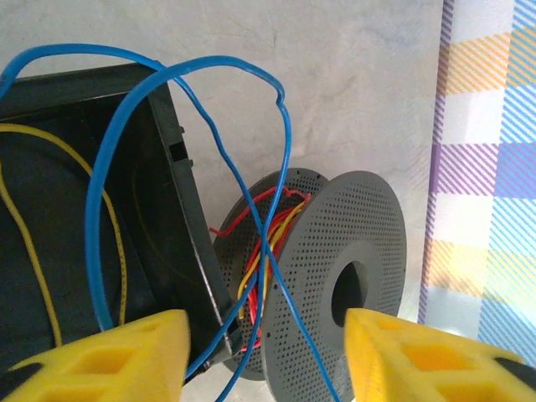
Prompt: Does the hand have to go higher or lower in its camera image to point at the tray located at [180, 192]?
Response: To be aimed dead at the tray located at [180, 192], I should move in my camera view up.

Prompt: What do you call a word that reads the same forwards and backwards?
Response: A palindrome

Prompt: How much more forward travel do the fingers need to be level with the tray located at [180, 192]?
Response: In the pointing direction, the distance still to close between the jaws and the tray located at [180, 192] is 5.5 cm.

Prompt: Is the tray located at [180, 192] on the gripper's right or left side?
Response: To line up with the tray located at [180, 192], the gripper must shift left.

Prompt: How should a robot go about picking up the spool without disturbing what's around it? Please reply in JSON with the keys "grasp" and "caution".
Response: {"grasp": "Close the fingers on the rim of one of the round side discs", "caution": "Move the loose blue strands lying across it aside first so they don't snag"}

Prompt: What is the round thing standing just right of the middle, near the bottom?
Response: It is a grey plastic spool with red and yellow wire wound on it.

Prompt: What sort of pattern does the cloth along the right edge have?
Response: It has a checked pattern of purple, blue, orange, yellow and white, with diagonal stripes in many of the bands.

